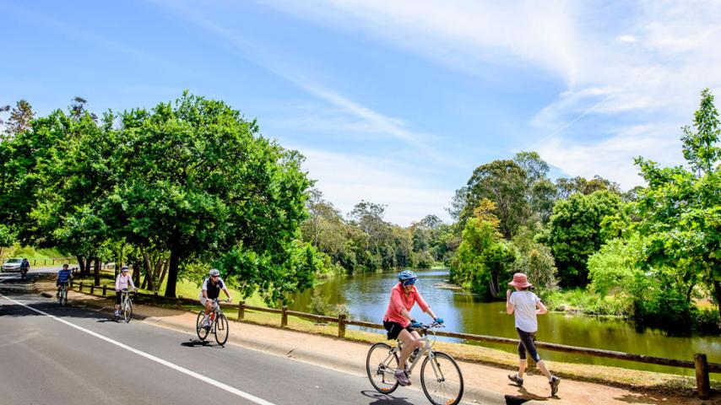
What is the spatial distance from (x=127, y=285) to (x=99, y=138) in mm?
8942

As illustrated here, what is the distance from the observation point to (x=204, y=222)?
18.3 metres

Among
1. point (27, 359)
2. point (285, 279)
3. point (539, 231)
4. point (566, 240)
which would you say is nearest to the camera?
point (27, 359)

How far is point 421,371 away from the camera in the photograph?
6.29 m

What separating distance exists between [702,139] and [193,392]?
37.6 ft

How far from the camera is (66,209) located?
21703 millimetres

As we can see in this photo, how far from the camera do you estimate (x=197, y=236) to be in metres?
18.4

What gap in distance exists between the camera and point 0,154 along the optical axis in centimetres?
2873

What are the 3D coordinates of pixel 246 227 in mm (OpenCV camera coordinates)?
(-5943, 1294, 20469)

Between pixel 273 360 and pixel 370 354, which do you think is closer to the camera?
pixel 370 354

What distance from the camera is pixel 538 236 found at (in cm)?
4706

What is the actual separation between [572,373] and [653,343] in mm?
19910

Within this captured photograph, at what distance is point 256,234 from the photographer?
20.6 m

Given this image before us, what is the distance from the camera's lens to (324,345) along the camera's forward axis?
10672 millimetres

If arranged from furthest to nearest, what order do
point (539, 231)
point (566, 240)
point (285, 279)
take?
point (539, 231) > point (566, 240) > point (285, 279)

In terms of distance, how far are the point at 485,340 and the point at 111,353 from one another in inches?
345

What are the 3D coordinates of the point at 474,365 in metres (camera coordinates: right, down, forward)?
(2.55, 3.67, 8.86)

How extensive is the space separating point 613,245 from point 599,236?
1174cm

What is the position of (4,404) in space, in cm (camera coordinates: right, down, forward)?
(-528, 300, 585)

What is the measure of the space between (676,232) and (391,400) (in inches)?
240

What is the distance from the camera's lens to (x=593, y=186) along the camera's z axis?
7356cm

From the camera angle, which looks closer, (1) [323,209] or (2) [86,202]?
(2) [86,202]
